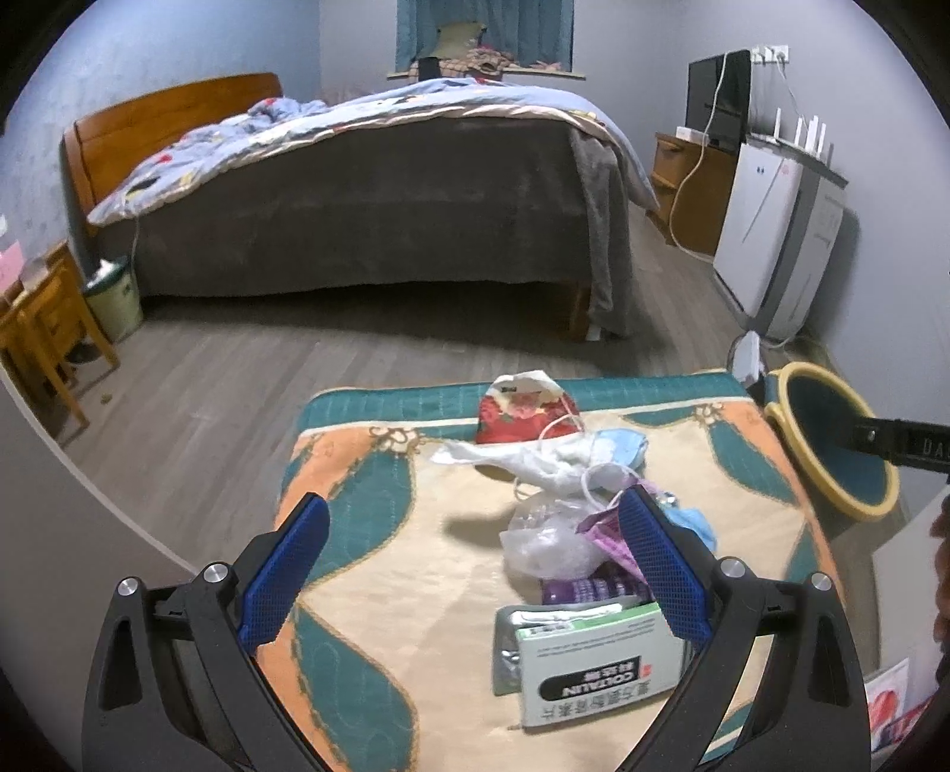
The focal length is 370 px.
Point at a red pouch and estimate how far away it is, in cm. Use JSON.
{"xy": [519, 412], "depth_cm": 31.5}
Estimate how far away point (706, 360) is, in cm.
78.4
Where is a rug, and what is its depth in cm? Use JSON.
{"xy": [415, 594], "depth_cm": 23.1}
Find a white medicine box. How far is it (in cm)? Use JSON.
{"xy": [600, 661], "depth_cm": 16.2}
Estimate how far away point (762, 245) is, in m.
0.766
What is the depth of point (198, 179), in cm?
67.0
